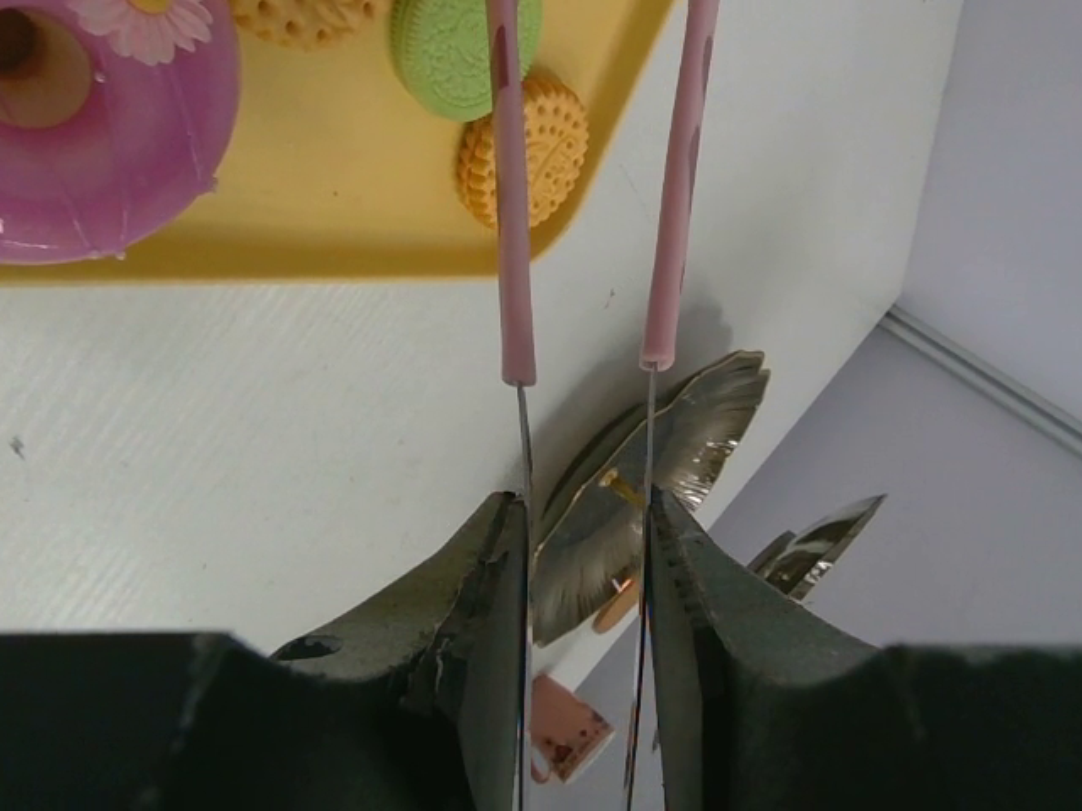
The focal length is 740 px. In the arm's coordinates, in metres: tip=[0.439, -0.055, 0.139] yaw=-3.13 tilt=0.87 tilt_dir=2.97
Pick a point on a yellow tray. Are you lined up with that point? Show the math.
Yellow tray: pixel (333, 206)
Spot straight below the gripper: (280, 258)
Offset right in the image ≈ 0.021 m
Offset up in the image ≈ -0.002 m
Image right, in the arm's axes = (cos(yaw), sin(yaw)) = (cos(-3.13), sin(-3.13)) = (-1.000, -0.012)
Image up, in the arm's axes = (-sin(yaw), cos(yaw)) = (0.012, -1.000)
Move = offset right × image right + offset up × image up = 0.021 × (-1.000, -0.012) + (-0.002) × (0.012, -1.000) = (-0.021, 0.002) m
Target = tip + move = (0.439, -0.055) + (-0.021, 0.002) = (0.418, -0.053) m
Distance to move = √((-0.021)² + 0.002²) = 0.021 m
Lined up (within 0.02 m)? 0.021 ≥ 0.02, so no
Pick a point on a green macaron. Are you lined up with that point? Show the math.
Green macaron: pixel (452, 93)
Spot straight below the gripper: (280, 258)
Offset right in the image ≈ 0.059 m
Offset up in the image ≈ 0.017 m
Image right, in the arm's axes = (cos(yaw), sin(yaw)) = (cos(-3.13), sin(-3.13)) = (-1.000, -0.012)
Image up, in the arm's axes = (-sin(yaw), cos(yaw)) = (0.012, -1.000)
Move = offset right × image right + offset up × image up = 0.059 × (-1.000, -0.012) + 0.017 × (0.012, -1.000) = (-0.059, -0.018) m
Target = tip + move = (0.439, -0.055) + (-0.059, -0.018) = (0.380, -0.073) m
Distance to move = √((-0.059)² + (-0.018)²) = 0.062 m
Lined up (within 0.02 m)? 0.062 ≥ 0.02, so no
